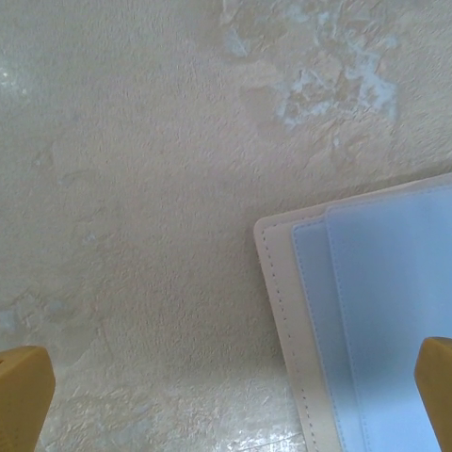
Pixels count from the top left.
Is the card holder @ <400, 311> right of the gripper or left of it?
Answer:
The card holder @ <400, 311>? right.
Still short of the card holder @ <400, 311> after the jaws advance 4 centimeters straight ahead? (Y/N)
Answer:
N.
